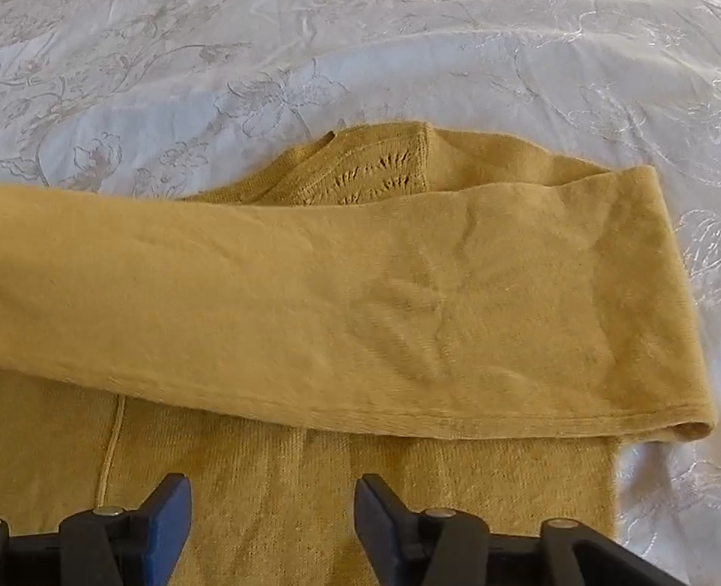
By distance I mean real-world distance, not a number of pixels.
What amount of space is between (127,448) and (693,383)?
233mm

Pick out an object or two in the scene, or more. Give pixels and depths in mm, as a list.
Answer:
- mustard-yellow knit sweater [266,481]: 201 mm

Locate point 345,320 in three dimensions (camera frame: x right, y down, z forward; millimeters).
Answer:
(-6, 11, 227)

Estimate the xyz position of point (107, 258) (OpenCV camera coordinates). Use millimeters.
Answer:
(-95, -15, 196)

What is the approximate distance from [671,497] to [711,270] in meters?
0.115

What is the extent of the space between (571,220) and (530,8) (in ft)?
0.744

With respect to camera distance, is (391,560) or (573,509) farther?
(573,509)

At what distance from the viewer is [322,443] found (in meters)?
0.207

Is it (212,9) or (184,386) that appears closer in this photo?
(184,386)

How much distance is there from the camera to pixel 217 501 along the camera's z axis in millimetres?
197

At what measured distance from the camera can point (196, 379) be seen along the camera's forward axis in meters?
0.196

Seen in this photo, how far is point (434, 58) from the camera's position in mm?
340

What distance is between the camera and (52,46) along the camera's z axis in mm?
473

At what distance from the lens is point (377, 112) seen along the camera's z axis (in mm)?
316

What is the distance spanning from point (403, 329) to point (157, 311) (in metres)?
0.097

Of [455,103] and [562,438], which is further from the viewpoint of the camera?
[455,103]

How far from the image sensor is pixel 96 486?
206 millimetres

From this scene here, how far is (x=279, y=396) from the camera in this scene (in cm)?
20.4
